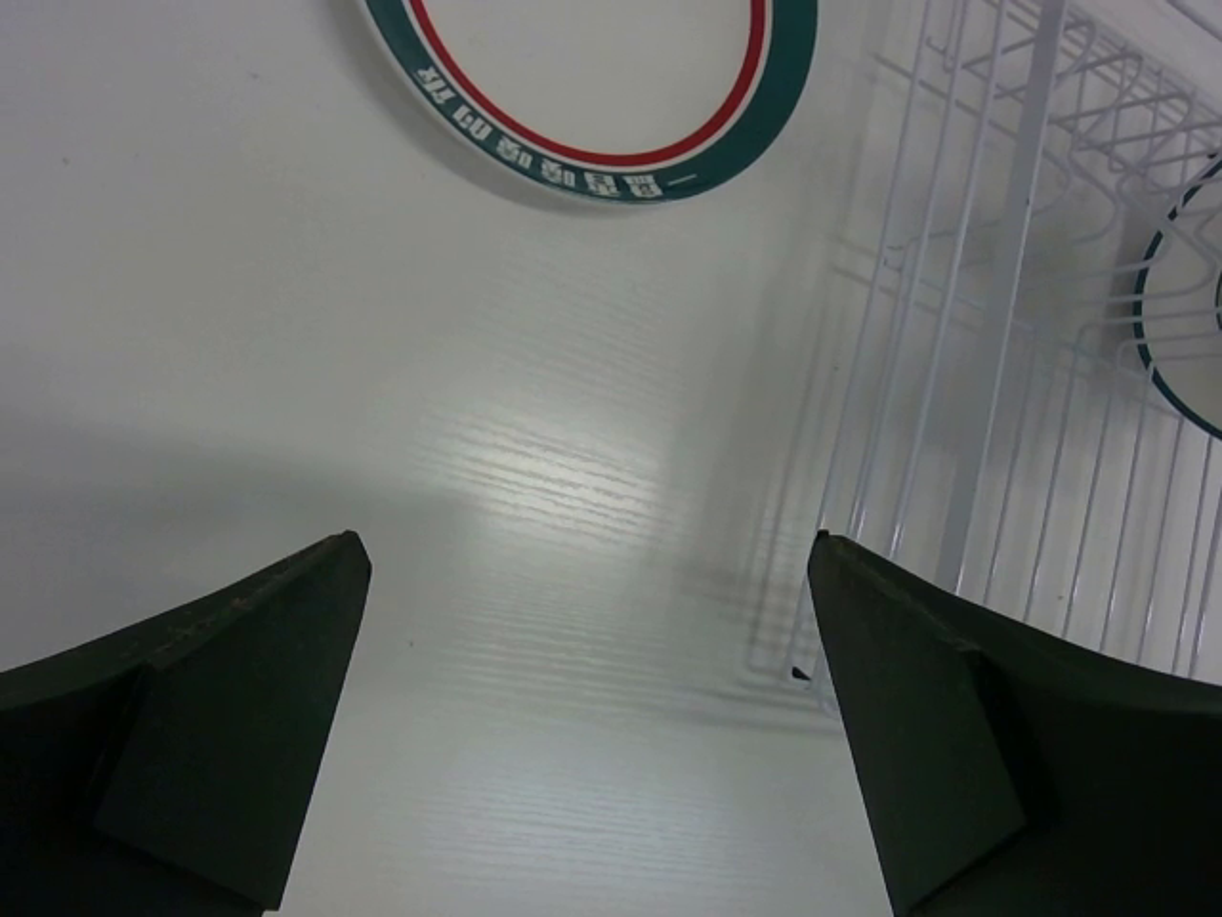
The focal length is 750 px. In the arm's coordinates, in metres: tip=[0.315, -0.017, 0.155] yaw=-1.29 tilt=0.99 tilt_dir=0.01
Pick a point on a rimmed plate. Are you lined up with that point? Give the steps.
Rimmed plate: pixel (608, 100)
Where the gripper would land, going straight down: (454, 531)
Gap right in the picture ≈ 0.058 m
Gap up in the picture ≈ 0.174 m
Picture right, in the arm's axes = (cos(yaw), sin(yaw)) = (cos(-1.29), sin(-1.29)) = (0.277, -0.961)
Picture up, in the arm's axes = (-sin(yaw), cos(yaw)) = (0.961, 0.277)
Move = gap right × picture right + gap up × picture up = 0.058 × (0.277, -0.961) + 0.174 × (0.961, 0.277) = (0.183, -0.008) m
Target = tip + move = (0.315, -0.017) + (0.183, -0.008) = (0.498, -0.025) m
Distance to move = √(0.183² + (-0.008)²) = 0.183 m
Lined up (within 0.02 m)? 0.183 ≥ 0.02, so no
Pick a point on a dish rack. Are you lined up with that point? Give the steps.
Dish rack: pixel (1012, 457)
Where the gripper would land, going straight down: (454, 531)
Gap right in the picture ≈ 0.291 m
Gap up in the picture ≈ 0.033 m
Picture right, in the arm's axes = (cos(yaw), sin(yaw)) = (cos(-1.29), sin(-1.29)) = (0.277, -0.961)
Picture up, in the arm's axes = (-sin(yaw), cos(yaw)) = (0.961, 0.277)
Move = gap right × picture right + gap up × picture up = 0.291 × (0.277, -0.961) + 0.033 × (0.961, 0.277) = (0.112, -0.271) m
Target = tip + move = (0.315, -0.017) + (0.112, -0.271) = (0.427, -0.288) m
Distance to move = √(0.112² + (-0.271)²) = 0.293 m
Lined up (within 0.02 m)? 0.293 ≥ 0.02, so no
